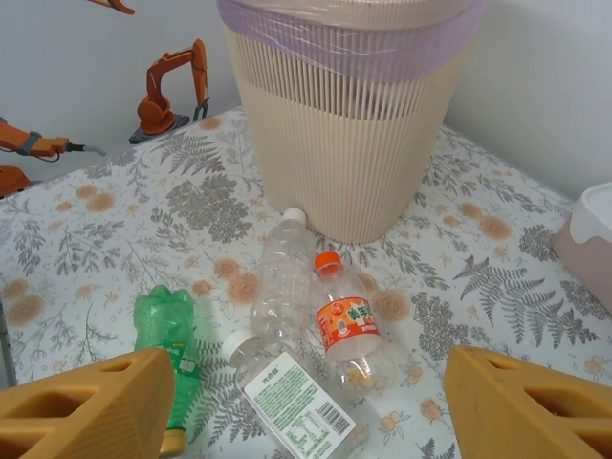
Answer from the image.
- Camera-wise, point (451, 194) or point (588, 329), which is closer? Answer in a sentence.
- I'd say point (588, 329).
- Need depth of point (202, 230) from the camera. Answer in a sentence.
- The depth is 0.523 meters.
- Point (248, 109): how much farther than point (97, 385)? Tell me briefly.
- Something like 0.363 meters.
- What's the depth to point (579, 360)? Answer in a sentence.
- The depth is 0.392 meters.
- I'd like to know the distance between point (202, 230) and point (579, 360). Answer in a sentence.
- They're about 0.470 meters apart.
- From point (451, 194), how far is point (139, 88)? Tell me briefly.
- Roughly 0.566 meters in a straight line.
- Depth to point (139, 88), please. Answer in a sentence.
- That's 0.673 meters.
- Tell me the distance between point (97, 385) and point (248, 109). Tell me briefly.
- Somewhere around 0.400 meters.
